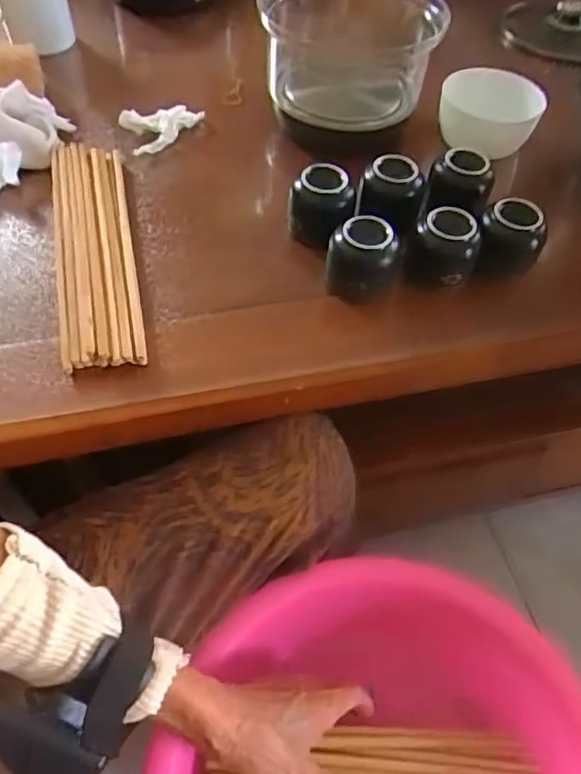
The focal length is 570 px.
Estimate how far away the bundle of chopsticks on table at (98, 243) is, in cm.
45.2
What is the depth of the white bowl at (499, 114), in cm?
56.6
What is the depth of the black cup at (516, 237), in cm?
45.1
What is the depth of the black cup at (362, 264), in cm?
43.0
